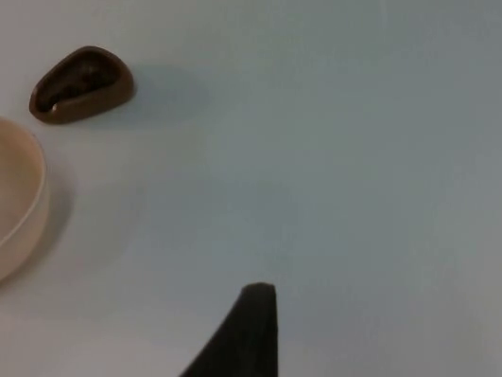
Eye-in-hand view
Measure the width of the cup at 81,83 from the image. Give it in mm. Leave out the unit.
61
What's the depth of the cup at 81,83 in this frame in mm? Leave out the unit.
529
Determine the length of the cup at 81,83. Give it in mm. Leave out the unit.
90
